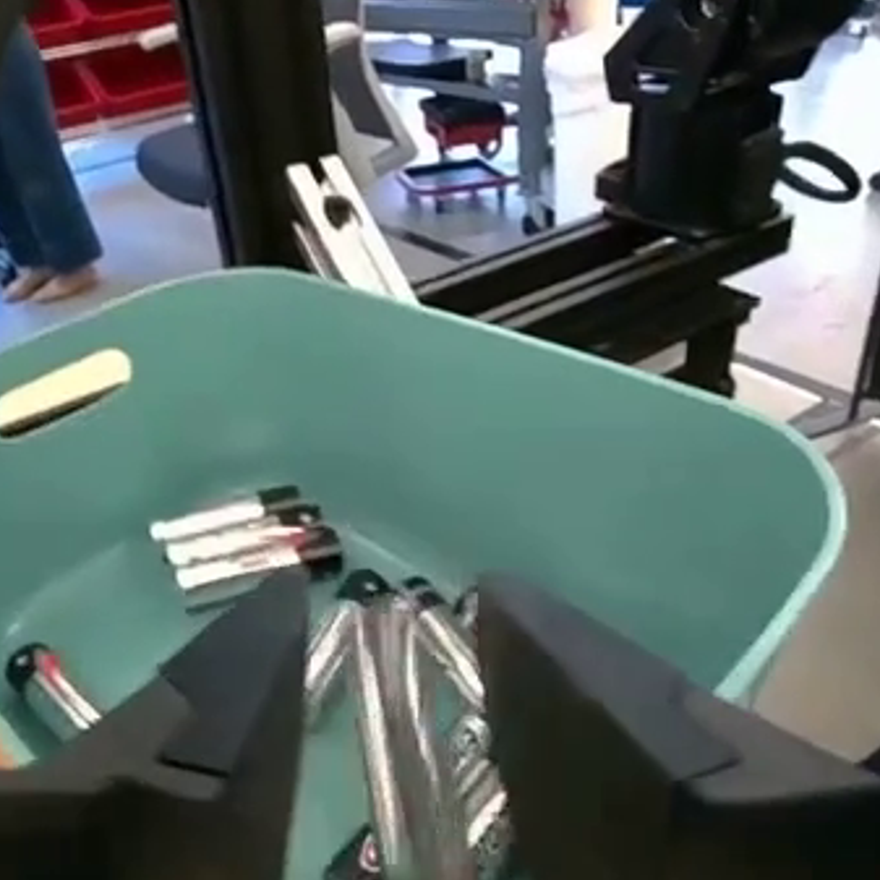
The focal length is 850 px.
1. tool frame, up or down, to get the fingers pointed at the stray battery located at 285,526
down
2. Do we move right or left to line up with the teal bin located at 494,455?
right
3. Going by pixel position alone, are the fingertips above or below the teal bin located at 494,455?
Below
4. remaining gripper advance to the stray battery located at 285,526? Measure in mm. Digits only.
143
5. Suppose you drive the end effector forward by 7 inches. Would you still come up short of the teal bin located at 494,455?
No
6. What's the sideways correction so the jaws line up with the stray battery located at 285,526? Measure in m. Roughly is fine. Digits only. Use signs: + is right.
-0.02
